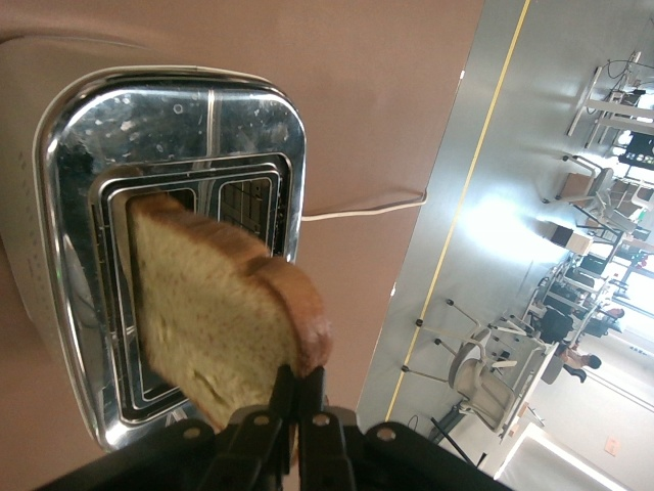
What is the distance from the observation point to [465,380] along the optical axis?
10.481 ft

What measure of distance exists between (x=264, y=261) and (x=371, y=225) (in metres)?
0.545

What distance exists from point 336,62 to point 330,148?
10.9 centimetres

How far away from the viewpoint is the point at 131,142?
0.181m

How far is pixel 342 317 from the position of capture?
75.6 centimetres

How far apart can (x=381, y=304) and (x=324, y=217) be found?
1.081ft

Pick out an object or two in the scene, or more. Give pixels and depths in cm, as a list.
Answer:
- toaster (153,128): 18.6 cm

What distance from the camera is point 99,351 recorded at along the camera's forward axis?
21.5cm

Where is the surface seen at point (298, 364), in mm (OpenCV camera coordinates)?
(-11, 44, 147)

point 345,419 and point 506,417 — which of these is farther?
point 506,417

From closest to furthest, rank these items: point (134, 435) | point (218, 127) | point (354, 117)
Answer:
point (218, 127) < point (134, 435) < point (354, 117)

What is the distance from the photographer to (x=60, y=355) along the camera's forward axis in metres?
0.226

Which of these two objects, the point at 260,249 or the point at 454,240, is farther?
the point at 454,240

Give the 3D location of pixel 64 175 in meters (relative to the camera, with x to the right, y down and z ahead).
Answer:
(-0.115, -0.031, 0.170)

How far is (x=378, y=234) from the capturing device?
0.726 m

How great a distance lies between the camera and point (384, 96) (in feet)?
1.902

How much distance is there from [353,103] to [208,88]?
371mm

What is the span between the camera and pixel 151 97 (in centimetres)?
18.1
